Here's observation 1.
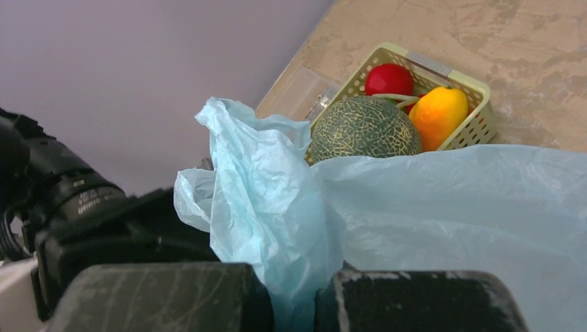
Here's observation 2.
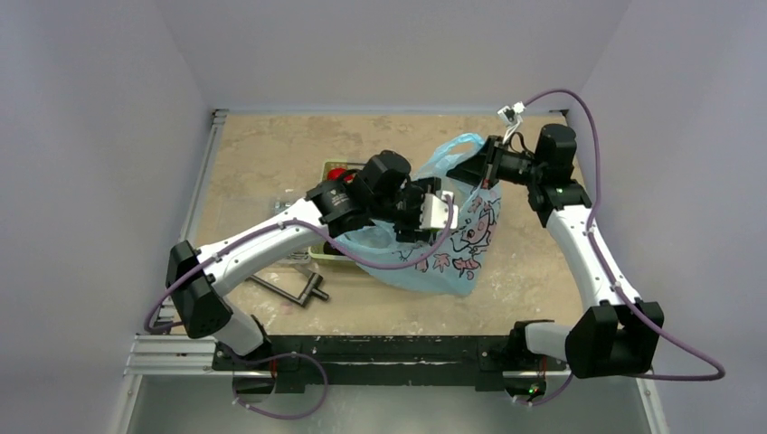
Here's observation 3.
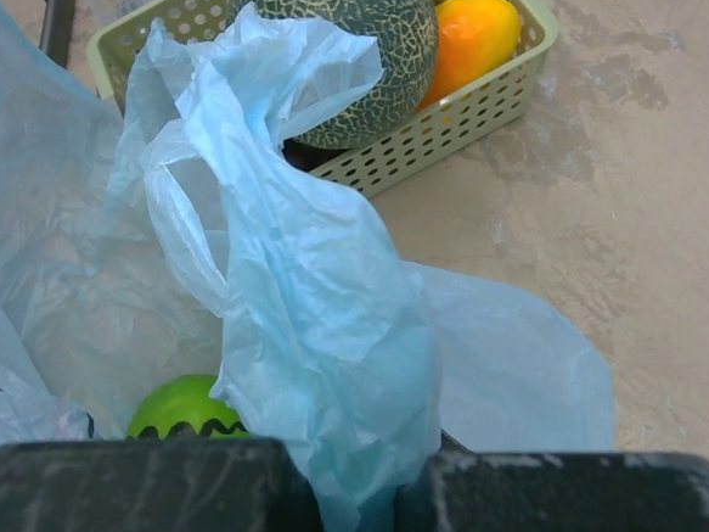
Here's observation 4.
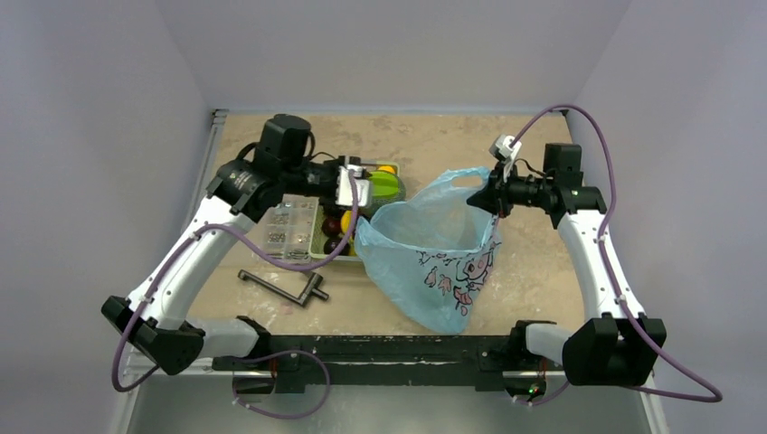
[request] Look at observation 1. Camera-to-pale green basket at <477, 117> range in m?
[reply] The pale green basket at <477, 117> appears at a camera distance of 0.332 m.
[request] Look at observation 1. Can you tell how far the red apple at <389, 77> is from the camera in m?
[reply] The image puts the red apple at <389, 77> at a depth of 0.429 m.
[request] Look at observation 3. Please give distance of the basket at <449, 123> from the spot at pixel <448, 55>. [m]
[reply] The basket at <449, 123> and the spot at pixel <448, 55> are 0.049 m apart.
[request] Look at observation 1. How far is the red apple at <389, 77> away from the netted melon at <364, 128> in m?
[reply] The red apple at <389, 77> and the netted melon at <364, 128> are 0.184 m apart.
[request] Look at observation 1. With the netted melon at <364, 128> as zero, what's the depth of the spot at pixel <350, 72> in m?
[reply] The additional distance from the camera to the spot at pixel <350, 72>, beyond the netted melon at <364, 128>, is 0.330 m.
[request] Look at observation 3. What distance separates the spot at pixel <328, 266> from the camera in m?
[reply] Looking through the camera, the spot at pixel <328, 266> is about 0.091 m away.
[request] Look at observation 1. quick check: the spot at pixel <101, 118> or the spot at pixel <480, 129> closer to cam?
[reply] Weighing the spot at pixel <101, 118> against the spot at pixel <480, 129> for camera distance, the nearer is the spot at pixel <480, 129>.
